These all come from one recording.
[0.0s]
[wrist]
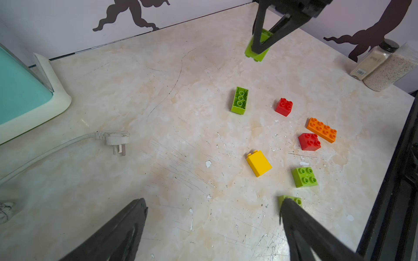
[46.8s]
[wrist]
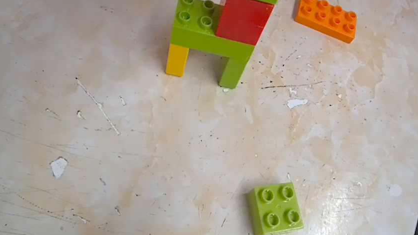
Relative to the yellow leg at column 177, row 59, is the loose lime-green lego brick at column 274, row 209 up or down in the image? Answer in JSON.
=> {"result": "down"}
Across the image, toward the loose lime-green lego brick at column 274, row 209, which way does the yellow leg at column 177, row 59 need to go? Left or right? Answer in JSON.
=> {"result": "right"}
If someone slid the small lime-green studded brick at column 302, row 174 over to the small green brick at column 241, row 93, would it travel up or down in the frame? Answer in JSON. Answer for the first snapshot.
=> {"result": "up"}
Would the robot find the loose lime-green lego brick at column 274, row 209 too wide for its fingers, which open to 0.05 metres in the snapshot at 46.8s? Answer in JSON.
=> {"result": false}
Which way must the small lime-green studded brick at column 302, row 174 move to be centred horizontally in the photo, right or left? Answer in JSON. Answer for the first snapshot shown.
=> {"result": "left"}
